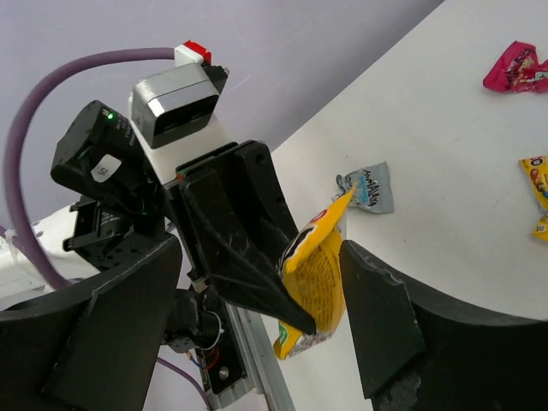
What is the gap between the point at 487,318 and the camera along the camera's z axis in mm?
64

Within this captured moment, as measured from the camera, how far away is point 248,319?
1.958 feet

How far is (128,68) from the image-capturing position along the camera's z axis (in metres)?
0.553

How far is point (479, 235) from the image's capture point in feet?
1.411

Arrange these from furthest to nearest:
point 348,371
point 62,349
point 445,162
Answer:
1. point 445,162
2. point 348,371
3. point 62,349

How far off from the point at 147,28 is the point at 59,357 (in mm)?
585

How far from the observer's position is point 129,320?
0.318 feet

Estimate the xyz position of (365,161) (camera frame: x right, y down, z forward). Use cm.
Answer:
(15.8, -8.5, 58.3)

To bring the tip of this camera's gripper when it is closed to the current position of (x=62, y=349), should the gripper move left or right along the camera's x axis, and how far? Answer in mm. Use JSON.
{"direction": "left", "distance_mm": 36}

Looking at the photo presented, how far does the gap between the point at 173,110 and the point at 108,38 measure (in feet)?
1.468

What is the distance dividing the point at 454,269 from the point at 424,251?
0.147 feet

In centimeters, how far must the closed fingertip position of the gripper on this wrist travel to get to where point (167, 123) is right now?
9.4

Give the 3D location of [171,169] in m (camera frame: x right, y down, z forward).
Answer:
(-0.067, -0.026, 0.218)

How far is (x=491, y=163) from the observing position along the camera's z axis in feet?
1.505

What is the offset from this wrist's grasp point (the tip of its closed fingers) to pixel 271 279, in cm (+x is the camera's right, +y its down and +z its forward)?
(0.4, 2.7, 6.1)

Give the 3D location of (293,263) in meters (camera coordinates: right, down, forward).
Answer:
(0.010, 0.027, 0.170)

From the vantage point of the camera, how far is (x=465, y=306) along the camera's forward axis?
0.078 metres

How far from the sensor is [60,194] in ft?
2.139

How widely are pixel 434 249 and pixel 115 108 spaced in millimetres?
566

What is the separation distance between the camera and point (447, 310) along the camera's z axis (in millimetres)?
73

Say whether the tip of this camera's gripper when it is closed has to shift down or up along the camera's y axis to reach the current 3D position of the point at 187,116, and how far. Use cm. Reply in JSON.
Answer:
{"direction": "up", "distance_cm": 7.2}

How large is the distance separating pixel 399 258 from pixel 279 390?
26.7cm

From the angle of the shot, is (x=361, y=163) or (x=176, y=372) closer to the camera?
(x=361, y=163)

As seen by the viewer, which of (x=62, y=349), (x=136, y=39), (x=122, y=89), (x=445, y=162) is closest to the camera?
(x=62, y=349)

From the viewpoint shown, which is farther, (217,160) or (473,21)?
(473,21)

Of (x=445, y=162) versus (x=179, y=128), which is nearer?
(x=179, y=128)

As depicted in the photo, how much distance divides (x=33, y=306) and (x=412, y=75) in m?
0.662
